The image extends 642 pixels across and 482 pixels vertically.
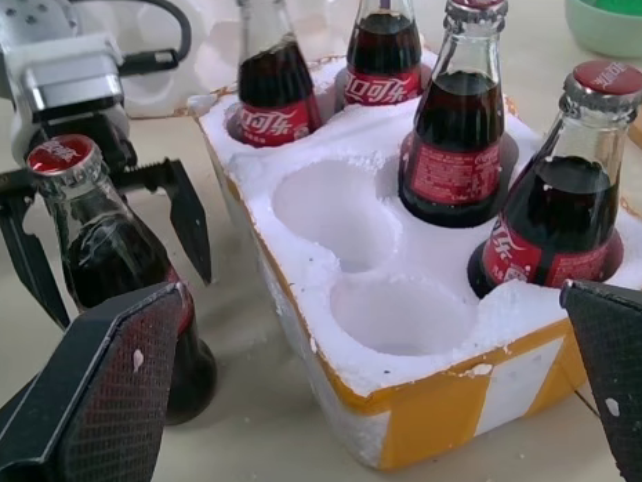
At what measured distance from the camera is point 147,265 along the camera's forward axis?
0.815ft

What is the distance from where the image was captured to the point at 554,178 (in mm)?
228

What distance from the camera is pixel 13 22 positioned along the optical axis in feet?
0.959

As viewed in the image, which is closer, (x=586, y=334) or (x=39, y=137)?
(x=586, y=334)

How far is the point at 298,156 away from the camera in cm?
32.8

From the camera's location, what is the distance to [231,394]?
323 mm

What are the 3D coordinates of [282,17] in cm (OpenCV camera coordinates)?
(-2.2, -12.6, 31.4)

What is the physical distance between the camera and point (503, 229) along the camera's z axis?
0.828ft

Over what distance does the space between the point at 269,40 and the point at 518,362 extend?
21.6 cm

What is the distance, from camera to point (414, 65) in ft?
1.187

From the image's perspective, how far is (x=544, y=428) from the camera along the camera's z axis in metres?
0.301

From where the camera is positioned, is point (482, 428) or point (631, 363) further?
point (482, 428)

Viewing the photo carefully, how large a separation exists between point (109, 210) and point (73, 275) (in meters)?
0.035

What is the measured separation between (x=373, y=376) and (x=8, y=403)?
17.0 centimetres

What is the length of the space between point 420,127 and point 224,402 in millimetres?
193

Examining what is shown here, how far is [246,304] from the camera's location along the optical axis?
0.371 meters

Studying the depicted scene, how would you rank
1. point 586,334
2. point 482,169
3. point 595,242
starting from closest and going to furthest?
point 586,334 < point 595,242 < point 482,169

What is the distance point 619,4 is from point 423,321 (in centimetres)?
49.5

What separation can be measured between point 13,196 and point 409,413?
8.63 inches

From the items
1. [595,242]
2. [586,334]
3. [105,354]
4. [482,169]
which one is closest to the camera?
[105,354]

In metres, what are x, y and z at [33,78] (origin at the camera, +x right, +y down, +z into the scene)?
(-0.141, -0.080, 0.263)

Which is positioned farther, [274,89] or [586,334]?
[274,89]

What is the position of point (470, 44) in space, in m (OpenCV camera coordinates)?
(0.068, -0.090, 0.258)
